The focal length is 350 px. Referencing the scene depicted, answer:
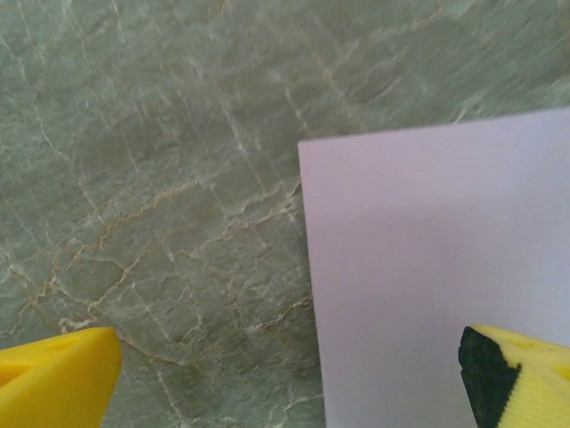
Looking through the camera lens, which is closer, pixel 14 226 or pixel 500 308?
pixel 500 308

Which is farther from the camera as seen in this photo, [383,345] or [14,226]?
[14,226]

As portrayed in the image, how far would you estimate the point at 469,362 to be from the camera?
3.46 inches

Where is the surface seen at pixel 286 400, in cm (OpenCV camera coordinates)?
(0.2, 5.8, 10.8)

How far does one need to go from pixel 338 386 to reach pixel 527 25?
0.406 ft

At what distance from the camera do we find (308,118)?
0.114 meters

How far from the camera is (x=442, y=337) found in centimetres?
10.3

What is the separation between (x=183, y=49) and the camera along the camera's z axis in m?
0.122

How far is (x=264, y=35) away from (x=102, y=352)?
0.108 meters

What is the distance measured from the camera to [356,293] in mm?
107

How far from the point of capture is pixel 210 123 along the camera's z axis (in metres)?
0.119

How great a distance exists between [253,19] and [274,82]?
0.080 feet

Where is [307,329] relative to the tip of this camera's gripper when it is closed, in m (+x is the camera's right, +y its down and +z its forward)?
(0.007, 0.001, 0.015)

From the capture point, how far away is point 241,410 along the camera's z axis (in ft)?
0.361

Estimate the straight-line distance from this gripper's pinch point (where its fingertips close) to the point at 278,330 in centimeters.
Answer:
1.7

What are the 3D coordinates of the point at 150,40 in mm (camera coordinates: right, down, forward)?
(-47, -62, 124)

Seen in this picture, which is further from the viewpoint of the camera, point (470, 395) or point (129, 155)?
point (129, 155)

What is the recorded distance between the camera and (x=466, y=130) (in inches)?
4.17

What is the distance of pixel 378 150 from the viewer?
110mm

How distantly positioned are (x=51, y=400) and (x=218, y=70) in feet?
0.339

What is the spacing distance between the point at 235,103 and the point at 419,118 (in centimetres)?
6.0

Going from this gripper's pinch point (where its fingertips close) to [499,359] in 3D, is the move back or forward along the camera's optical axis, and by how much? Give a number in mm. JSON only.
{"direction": "back", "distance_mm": 18}

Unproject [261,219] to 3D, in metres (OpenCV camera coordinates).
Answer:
(-0.006, 0.002, 0.113)

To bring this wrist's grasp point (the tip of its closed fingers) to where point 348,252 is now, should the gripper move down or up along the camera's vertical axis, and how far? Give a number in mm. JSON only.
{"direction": "up", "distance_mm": 23}

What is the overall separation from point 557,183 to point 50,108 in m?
0.171
